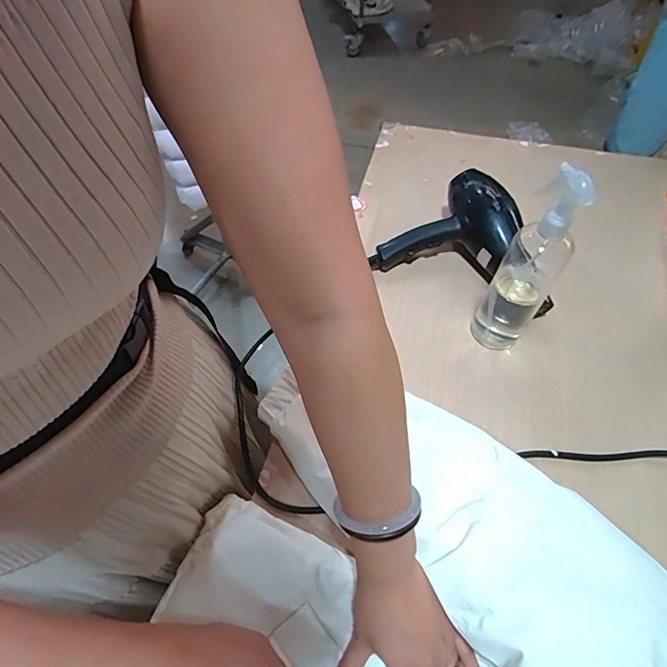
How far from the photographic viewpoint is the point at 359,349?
10.63 inches

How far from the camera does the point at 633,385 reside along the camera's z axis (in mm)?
577

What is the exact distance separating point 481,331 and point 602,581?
323mm

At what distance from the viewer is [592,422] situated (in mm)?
525

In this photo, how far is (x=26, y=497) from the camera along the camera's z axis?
271 mm

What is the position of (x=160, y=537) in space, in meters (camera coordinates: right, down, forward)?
(-0.166, 0.196, 0.392)

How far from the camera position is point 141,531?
0.362 metres

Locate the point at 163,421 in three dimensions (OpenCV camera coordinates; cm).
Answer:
(-14.4, 7.5, 34.8)

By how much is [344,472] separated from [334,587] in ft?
0.498

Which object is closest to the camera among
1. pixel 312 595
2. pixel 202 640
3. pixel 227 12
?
pixel 227 12

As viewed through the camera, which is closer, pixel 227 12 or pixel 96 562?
pixel 227 12

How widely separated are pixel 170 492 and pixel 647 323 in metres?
0.673

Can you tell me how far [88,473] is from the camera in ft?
0.981

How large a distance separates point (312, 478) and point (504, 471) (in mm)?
198

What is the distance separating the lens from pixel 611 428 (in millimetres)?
517

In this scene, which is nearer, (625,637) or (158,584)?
(625,637)

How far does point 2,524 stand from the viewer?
26.6 cm

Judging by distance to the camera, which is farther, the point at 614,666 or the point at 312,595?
the point at 312,595

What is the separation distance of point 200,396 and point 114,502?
0.121 meters

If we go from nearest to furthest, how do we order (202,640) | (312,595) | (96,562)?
1. (202,640)
2. (96,562)
3. (312,595)

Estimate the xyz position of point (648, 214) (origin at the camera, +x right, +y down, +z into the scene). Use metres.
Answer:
(0.540, -0.203, 0.760)

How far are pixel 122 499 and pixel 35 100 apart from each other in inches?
11.19

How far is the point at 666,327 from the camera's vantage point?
62.2cm
